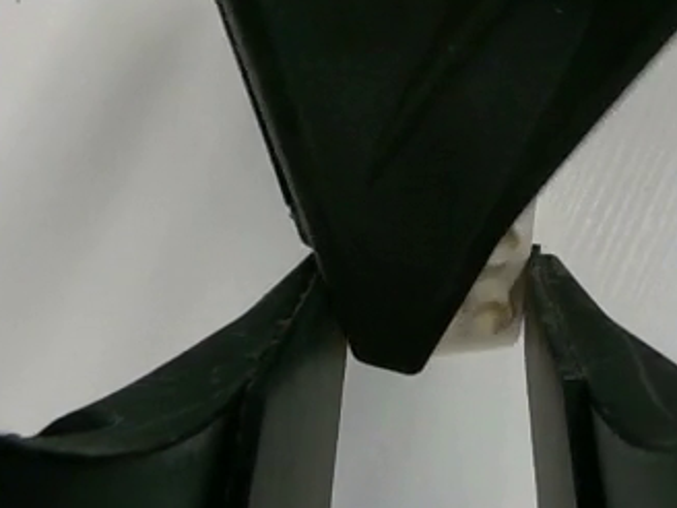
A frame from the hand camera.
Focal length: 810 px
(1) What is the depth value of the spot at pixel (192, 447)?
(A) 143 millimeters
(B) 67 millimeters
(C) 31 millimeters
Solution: (B) 67 millimeters
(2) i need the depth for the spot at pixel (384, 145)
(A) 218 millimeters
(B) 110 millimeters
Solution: (B) 110 millimeters
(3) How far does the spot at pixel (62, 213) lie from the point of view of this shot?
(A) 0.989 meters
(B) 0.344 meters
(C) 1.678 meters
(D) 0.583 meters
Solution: (B) 0.344 meters
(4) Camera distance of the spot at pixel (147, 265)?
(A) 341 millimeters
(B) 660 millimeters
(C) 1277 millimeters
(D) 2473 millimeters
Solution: (A) 341 millimeters
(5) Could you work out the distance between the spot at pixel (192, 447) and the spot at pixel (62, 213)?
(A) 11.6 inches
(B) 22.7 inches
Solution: (A) 11.6 inches
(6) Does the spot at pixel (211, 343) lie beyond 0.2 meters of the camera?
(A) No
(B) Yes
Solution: (A) No
